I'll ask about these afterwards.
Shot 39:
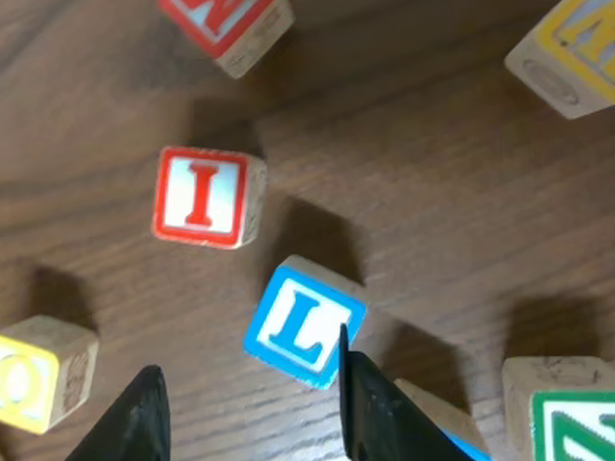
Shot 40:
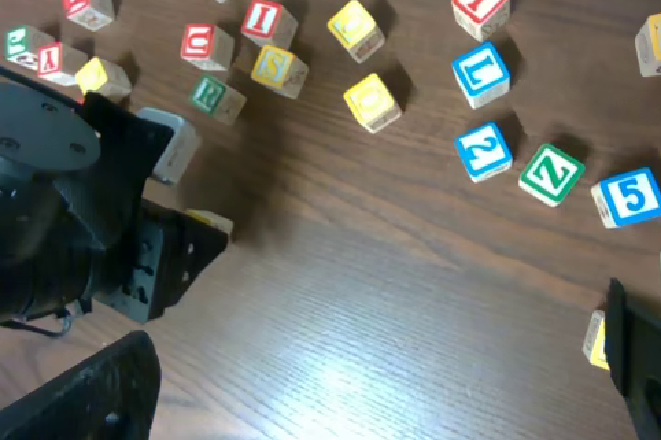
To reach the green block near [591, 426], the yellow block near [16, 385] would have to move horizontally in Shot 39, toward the right.
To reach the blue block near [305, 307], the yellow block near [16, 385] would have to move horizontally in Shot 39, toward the right.
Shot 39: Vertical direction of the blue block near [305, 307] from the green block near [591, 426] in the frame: up
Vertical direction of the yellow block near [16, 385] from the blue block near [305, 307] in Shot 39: down
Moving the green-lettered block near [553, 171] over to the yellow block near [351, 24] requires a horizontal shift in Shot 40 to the left.
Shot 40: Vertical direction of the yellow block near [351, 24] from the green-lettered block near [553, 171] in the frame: up
